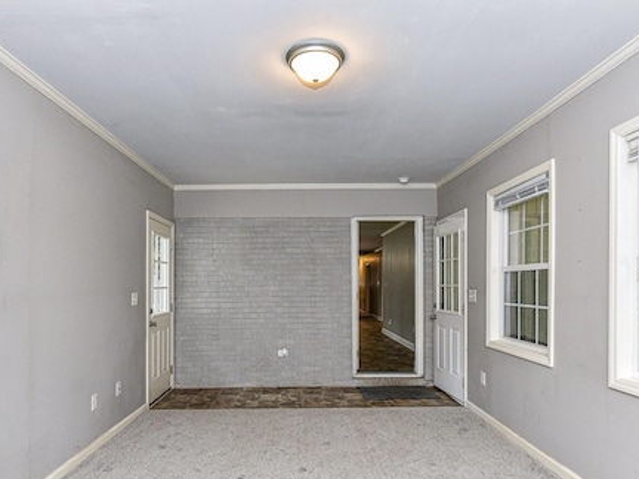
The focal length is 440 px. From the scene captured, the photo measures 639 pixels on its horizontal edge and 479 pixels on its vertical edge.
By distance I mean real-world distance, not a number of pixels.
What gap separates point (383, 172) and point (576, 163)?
7.51 ft

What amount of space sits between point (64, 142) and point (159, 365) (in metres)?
2.73

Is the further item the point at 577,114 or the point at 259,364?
the point at 259,364

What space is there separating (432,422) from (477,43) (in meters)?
3.17

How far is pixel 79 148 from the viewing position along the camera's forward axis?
3.25m

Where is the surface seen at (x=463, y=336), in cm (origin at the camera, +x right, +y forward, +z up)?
(154, 473, -105)

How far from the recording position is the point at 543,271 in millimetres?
3503

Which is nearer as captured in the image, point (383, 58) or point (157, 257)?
point (383, 58)

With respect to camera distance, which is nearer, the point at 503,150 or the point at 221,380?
the point at 503,150

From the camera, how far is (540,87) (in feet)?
9.84

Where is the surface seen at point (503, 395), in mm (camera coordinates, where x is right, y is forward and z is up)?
(1592, 3783, -1361)

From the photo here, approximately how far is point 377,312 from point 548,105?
10471 mm

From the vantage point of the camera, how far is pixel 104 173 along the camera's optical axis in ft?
12.0

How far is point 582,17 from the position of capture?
2.24 metres

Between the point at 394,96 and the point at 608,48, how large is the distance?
1176 mm

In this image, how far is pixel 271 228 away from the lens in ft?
18.3

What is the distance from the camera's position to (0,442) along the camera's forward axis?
221cm

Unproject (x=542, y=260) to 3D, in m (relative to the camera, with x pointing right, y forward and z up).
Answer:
(1.73, 3.52, -0.18)

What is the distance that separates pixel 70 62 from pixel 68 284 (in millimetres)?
1425

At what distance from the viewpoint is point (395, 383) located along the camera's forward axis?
542 cm

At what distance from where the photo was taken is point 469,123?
142 inches

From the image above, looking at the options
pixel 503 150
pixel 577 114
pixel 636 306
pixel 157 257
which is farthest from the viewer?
pixel 157 257

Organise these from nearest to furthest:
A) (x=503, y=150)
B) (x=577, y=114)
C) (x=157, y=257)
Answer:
(x=577, y=114) < (x=503, y=150) < (x=157, y=257)
